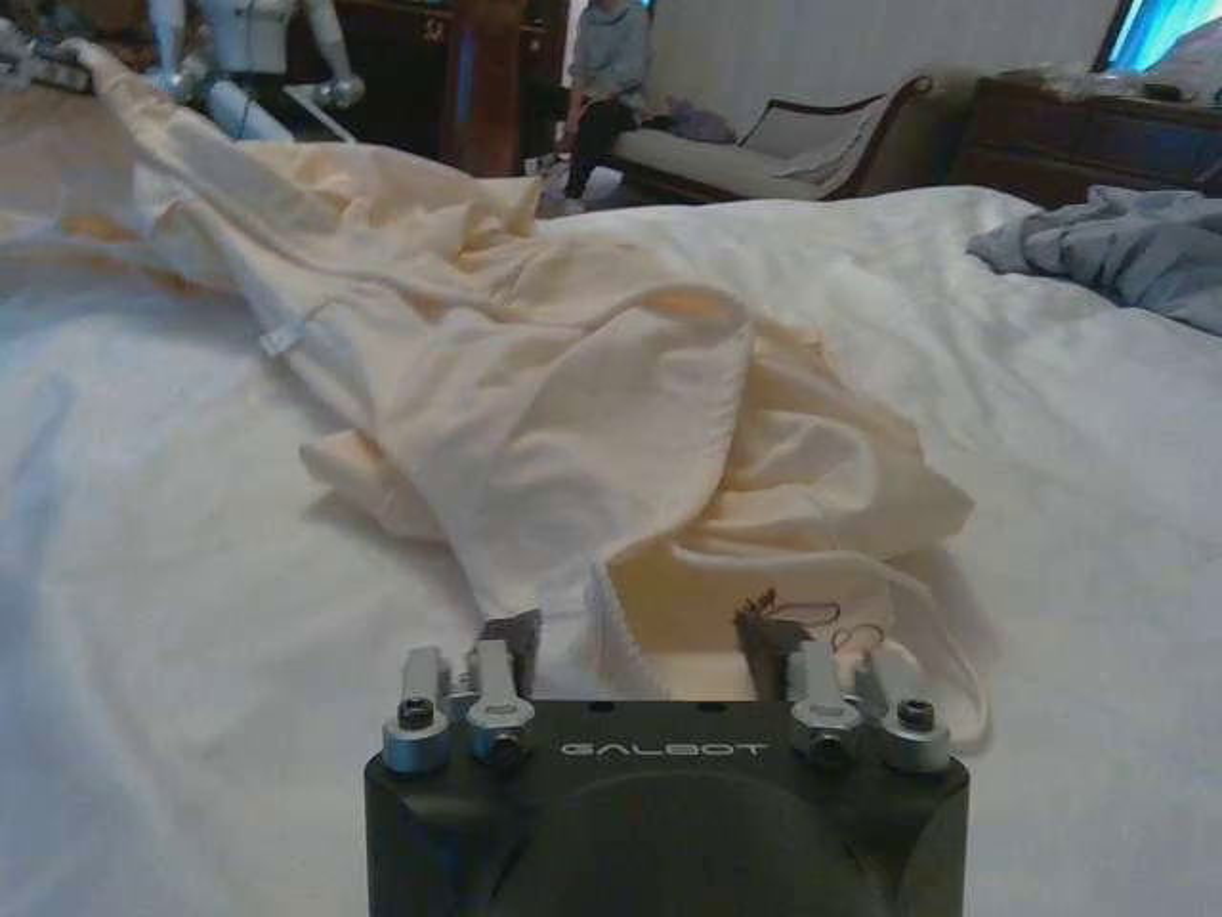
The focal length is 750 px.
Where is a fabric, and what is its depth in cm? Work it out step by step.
Position in the image: (613, 39)
Edges: (574, 53), (648, 57)
Size in pixels = sqrt((648 - 574)**2 + (57 - 53)**2) = 74 px
Real size ~ 37.5 cm
Depth = focal length * real size / size in pixels = 750 * 37.5 / 74 = 380.1 cm
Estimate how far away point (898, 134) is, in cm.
283.2
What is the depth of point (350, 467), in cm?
31.4
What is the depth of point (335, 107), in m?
2.527
